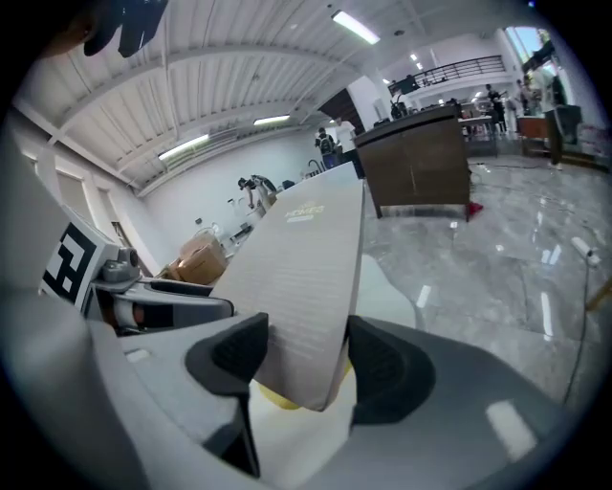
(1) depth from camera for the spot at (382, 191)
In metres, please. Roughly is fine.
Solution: 1.0 m.
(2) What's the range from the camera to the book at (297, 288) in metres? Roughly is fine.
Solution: 0.1 m.
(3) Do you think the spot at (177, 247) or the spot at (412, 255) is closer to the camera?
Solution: The spot at (412, 255).
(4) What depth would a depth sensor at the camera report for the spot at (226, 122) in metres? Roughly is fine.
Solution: 2.4 m.
